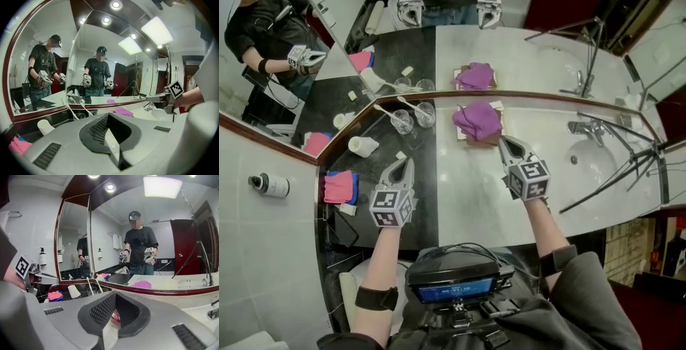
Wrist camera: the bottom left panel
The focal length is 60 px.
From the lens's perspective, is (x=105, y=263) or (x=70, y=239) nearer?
(x=105, y=263)

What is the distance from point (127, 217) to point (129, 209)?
1.011 feet

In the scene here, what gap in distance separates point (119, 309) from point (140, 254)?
88.3 centimetres

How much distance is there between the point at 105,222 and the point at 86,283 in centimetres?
127.6

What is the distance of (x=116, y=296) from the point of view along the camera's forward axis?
101mm

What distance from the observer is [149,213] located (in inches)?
43.86

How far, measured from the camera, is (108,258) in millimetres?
1264

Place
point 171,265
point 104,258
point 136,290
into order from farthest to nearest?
1. point 171,265
2. point 104,258
3. point 136,290

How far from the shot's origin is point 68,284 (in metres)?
0.56

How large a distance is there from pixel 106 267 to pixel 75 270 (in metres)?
1.11

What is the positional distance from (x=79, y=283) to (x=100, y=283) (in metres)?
0.24

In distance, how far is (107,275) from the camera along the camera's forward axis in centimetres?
96.2

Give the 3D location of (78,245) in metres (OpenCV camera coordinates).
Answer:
(-0.632, -0.329, 1.143)

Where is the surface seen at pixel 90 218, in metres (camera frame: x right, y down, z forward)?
(-0.339, -0.739, 0.866)

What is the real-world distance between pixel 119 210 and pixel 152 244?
116.5 centimetres

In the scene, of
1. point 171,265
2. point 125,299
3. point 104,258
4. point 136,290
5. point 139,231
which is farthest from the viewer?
point 171,265

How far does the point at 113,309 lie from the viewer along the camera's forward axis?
0.10m

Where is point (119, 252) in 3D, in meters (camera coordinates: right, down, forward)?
(0.272, -0.286, 1.646)

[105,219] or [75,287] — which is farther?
[105,219]

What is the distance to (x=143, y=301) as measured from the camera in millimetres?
61

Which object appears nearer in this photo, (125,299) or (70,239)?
(125,299)

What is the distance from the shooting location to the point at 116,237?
1.42 metres

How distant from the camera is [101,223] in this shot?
1093 mm
